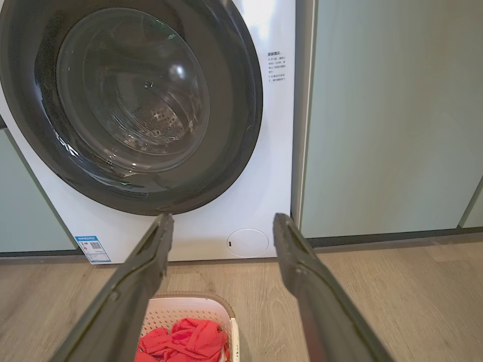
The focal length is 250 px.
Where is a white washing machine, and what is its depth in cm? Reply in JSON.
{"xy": [139, 86], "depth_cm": 48.2}
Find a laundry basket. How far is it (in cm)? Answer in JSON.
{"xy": [173, 307], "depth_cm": 51.1}
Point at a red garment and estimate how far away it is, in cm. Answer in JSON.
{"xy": [195, 341], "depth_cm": 47.0}
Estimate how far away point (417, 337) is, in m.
0.498
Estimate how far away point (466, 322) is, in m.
0.503
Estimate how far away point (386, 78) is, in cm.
45.6
